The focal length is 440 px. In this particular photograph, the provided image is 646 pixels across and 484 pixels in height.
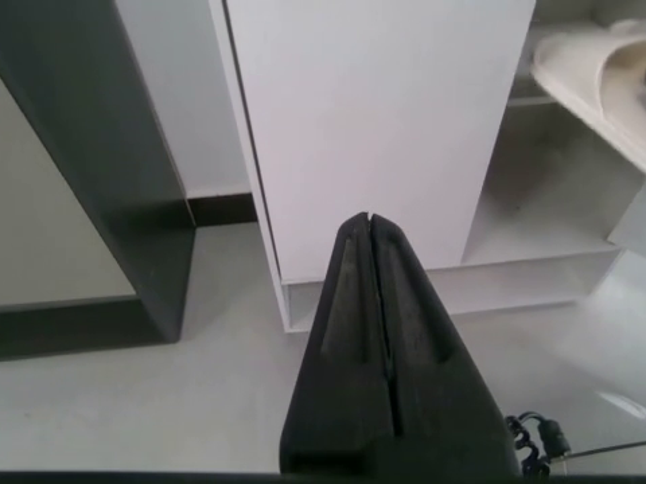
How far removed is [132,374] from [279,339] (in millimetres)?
217

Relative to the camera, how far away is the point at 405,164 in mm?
450

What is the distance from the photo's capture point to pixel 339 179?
45.9cm

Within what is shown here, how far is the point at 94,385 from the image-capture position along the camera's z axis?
635 mm

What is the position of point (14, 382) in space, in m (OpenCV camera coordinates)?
(-0.445, 0.203, 0.640)

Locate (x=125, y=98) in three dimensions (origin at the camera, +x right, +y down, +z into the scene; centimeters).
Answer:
(-25.2, -18.3, 57.2)

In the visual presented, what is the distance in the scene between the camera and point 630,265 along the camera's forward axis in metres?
0.729

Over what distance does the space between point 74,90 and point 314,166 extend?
252mm

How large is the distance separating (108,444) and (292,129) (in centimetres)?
48.1

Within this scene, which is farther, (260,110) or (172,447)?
(172,447)

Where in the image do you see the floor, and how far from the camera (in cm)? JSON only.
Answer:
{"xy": [147, 402], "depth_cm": 61.5}

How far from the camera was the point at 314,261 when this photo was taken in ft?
1.802

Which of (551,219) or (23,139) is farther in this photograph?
(551,219)

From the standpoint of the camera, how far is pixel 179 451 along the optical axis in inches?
22.47

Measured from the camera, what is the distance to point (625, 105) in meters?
0.375

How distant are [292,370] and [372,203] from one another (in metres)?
0.290

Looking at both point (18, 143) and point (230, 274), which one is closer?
point (18, 143)

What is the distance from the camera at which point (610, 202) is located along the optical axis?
1.908 ft
